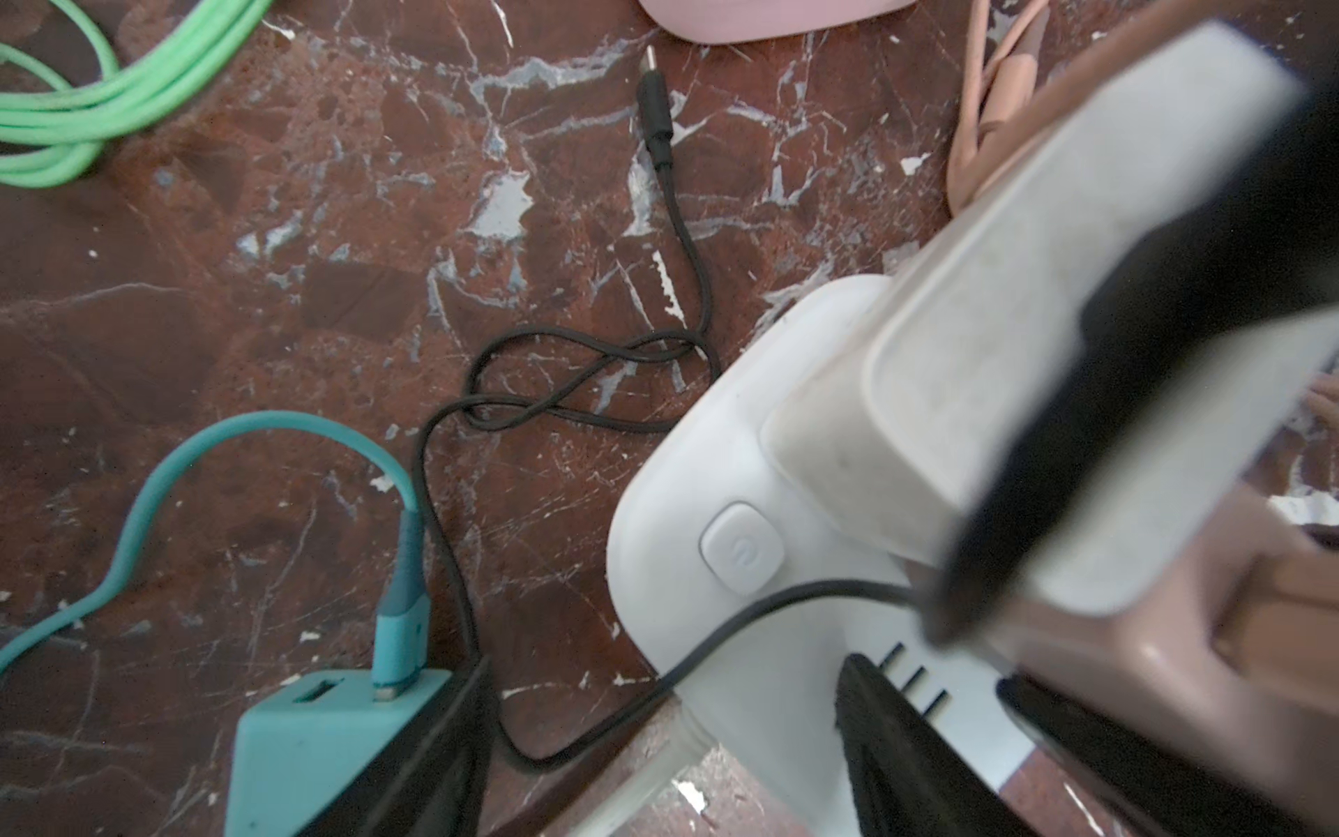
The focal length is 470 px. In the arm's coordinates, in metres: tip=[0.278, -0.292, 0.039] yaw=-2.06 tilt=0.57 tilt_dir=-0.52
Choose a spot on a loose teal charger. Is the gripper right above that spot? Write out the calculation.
Loose teal charger: pixel (325, 745)
Going straight down, the gripper lands at: (662, 684)
Offset right in the picture: about -0.071 m
Offset up in the picture: about -0.013 m
Picture right, in the arm's axes = (cos(yaw), sin(yaw)) = (cos(-2.06), sin(-2.06)) = (-0.470, -0.883)
Picture up, in the arm's axes = (-sin(yaw), cos(yaw)) = (0.883, -0.470)
Move = offset right * picture right + offset up * picture up = -0.071 * (-0.470, -0.883) + (-0.013) * (0.883, -0.470) = (0.022, 0.069) m
Target = tip + move = (0.278, -0.292) + (0.022, 0.069) = (0.300, -0.223) m
Distance to move = sqrt(0.022^2 + 0.069^2) = 0.072 m
Lined up (within 0.02 m)? 0.072 >= 0.02, so no
